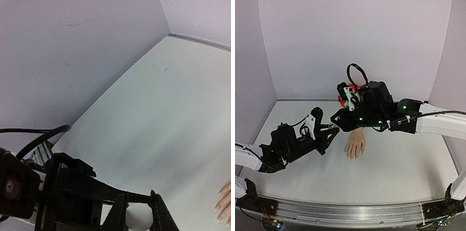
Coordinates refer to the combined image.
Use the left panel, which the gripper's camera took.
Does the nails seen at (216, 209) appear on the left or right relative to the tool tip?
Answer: Right.
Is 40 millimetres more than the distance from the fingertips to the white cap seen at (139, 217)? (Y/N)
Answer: Y.
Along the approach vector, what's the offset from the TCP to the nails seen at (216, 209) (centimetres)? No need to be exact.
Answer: 11 centimetres.
